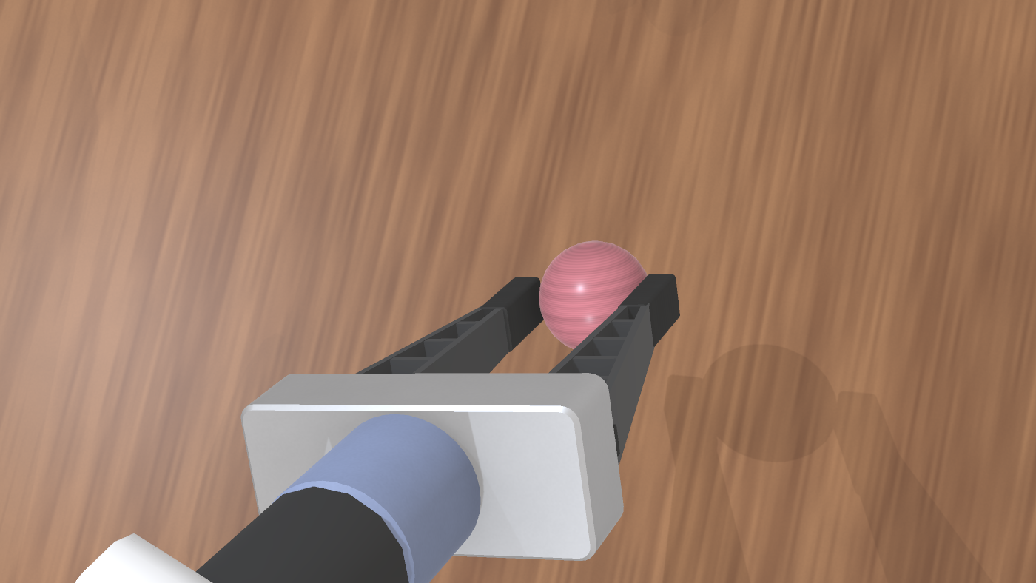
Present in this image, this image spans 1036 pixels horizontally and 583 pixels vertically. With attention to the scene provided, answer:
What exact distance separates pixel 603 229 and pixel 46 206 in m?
0.22

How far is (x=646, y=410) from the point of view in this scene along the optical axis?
0.72 m

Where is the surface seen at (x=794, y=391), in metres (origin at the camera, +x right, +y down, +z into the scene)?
(0.108, 0.039, 0.721)

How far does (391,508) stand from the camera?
1.418 feet

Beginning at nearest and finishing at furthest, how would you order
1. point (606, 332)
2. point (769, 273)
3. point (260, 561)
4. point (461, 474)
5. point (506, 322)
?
1. point (260, 561)
2. point (461, 474)
3. point (606, 332)
4. point (506, 322)
5. point (769, 273)

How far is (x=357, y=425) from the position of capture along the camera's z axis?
0.48 m

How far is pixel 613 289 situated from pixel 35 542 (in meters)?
0.27

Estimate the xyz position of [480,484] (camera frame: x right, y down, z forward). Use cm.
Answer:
(-1.0, 4.9, 47.2)

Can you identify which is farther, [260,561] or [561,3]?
[561,3]

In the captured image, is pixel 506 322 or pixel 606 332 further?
pixel 506 322

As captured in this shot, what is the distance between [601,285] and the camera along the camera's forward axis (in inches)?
23.45

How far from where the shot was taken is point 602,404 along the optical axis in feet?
1.55

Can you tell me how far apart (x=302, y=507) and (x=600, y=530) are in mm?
86

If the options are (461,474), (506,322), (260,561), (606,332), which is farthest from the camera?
(506,322)

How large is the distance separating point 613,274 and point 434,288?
14.7 cm

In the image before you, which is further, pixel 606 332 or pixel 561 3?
pixel 561 3

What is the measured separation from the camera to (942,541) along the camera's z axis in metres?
0.71

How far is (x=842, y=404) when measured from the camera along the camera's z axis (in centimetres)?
72.0

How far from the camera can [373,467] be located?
1.450 ft

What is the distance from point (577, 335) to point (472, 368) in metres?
0.05

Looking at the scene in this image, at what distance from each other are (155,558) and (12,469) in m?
0.37

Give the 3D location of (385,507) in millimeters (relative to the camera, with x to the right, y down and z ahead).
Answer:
(-31, 50, 431)

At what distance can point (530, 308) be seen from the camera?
61.0cm
